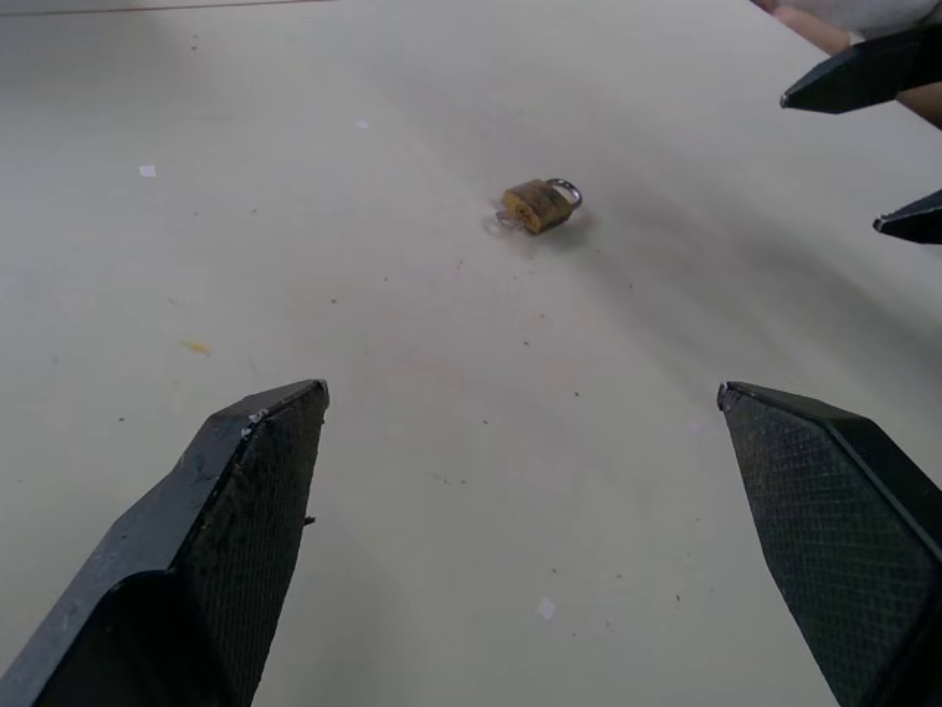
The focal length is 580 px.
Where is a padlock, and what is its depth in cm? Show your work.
Position in the image: (539, 203)
Edge pixels: (530, 181), (547, 230)
Size in the image = √((547 − 530)² + (230 − 181)²) = 52 px
Real size ≈ 2.3 cm
Depth = focal length × real size / size in the image = 580 × 2.3 / 52 = 25.7 cm
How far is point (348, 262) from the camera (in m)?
0.206
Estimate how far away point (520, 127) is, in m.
0.298
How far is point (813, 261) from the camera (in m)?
0.311
